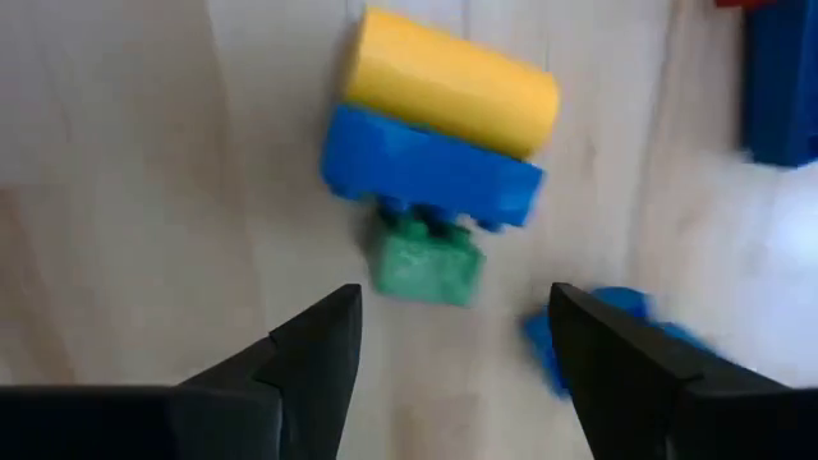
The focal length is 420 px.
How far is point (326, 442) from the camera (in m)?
0.08
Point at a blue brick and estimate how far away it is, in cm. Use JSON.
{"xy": [430, 168], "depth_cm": 12.2}
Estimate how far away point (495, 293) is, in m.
0.18
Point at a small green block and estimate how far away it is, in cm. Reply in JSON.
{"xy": [427, 262], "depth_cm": 15.0}
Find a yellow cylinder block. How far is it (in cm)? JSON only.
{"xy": [447, 83], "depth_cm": 11.7}
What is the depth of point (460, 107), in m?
0.12
